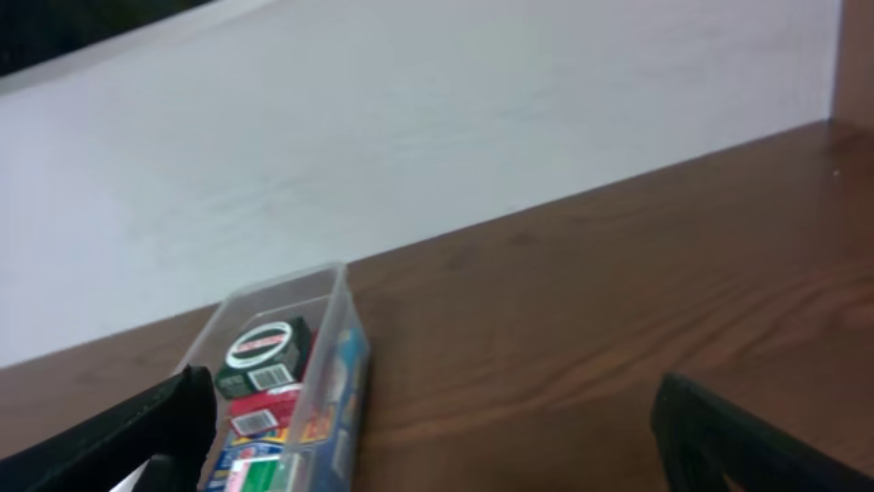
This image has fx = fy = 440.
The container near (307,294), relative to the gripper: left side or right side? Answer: left
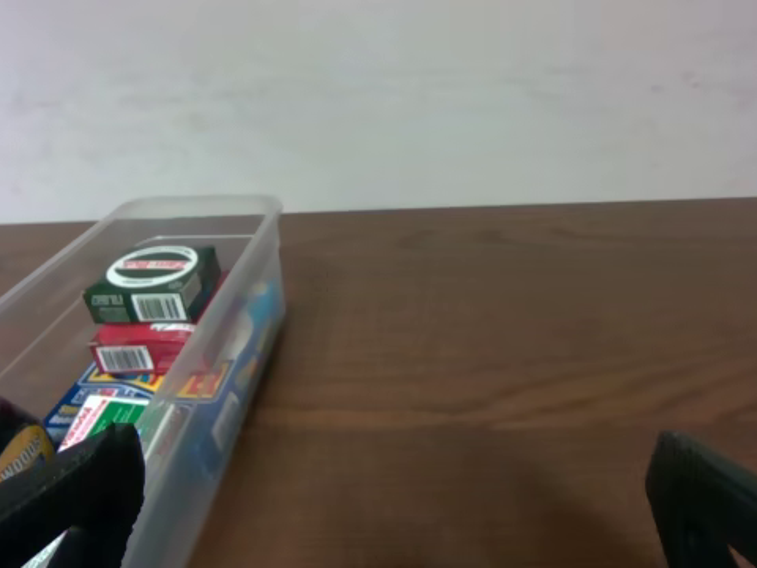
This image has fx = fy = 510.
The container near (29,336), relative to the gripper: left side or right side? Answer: left
